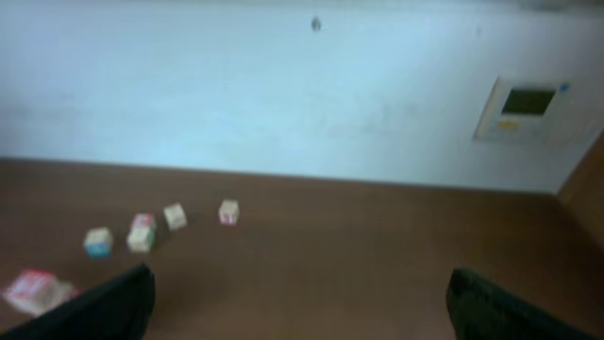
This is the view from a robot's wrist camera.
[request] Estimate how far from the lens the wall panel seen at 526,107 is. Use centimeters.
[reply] The z-distance from the camera to the wall panel seen at 526,107 is 58.1 cm.
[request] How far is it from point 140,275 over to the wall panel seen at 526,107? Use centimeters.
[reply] Point 140,275 and the wall panel seen at 526,107 sit about 70.5 cm from each other.
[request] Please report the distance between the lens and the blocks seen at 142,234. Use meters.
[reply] The blocks seen at 142,234 has a depth from the camera of 0.536 m.
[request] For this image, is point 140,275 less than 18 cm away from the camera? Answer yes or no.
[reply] yes
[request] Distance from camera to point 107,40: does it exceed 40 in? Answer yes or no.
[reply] no
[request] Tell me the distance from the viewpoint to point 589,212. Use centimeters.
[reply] Along the camera's viewing axis, point 589,212 is 62.5 cm out.
